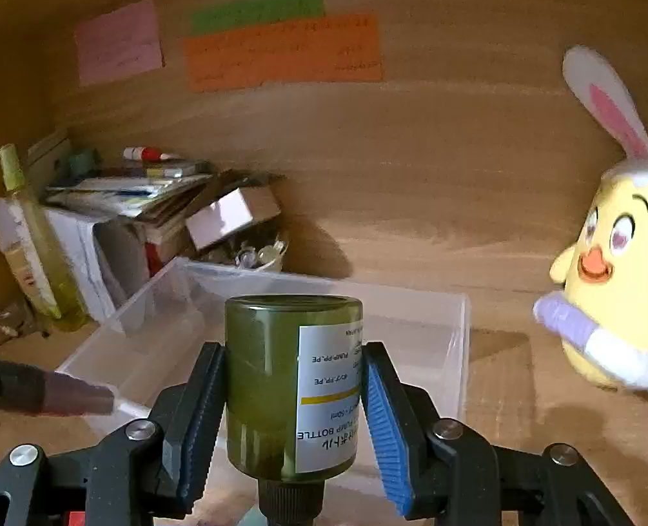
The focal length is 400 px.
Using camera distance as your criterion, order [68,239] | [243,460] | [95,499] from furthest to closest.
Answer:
[68,239]
[243,460]
[95,499]

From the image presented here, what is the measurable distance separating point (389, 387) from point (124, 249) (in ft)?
1.083

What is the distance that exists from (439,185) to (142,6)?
0.376 m

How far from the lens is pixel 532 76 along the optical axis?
0.937 ft

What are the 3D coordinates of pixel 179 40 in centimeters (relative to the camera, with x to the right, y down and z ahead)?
(-15.0, -23.9, 35.7)

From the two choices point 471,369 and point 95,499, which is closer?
point 95,499

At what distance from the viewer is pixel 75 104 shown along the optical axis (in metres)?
0.433

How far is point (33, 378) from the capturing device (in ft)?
0.430

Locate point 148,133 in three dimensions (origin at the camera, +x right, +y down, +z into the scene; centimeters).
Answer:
(-20.9, -15.7, 42.7)

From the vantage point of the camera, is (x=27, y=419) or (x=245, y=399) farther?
(x=27, y=419)

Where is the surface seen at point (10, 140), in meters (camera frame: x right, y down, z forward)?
(-0.417, -0.165, 0.394)

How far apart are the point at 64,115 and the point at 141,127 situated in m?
0.151

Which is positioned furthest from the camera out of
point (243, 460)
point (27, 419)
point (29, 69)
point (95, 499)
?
point (29, 69)

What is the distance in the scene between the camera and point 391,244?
16.27 inches

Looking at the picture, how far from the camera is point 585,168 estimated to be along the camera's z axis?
12.12 inches

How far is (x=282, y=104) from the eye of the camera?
0.370 meters

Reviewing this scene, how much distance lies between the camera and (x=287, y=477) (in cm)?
9.8

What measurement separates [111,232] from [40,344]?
0.571ft

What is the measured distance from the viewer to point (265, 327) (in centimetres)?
10.1

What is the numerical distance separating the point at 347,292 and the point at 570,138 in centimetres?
24.9

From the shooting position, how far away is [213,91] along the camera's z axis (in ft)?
1.252

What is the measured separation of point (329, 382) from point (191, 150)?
1.285 feet

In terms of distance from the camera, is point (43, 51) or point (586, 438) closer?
point (586, 438)
